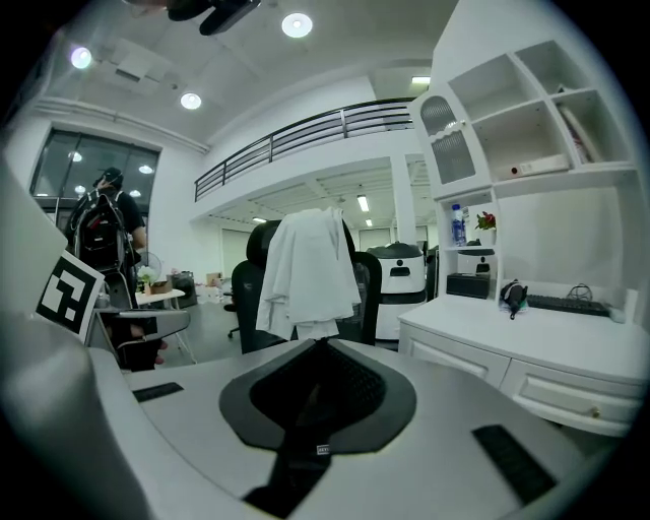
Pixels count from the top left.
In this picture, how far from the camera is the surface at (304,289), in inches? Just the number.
16.2

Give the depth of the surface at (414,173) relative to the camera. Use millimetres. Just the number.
2323

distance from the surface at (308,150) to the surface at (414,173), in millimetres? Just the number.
1941

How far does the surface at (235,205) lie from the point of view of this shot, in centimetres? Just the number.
314.0

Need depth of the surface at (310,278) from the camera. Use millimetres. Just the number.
413

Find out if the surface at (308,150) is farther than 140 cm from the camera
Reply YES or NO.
YES

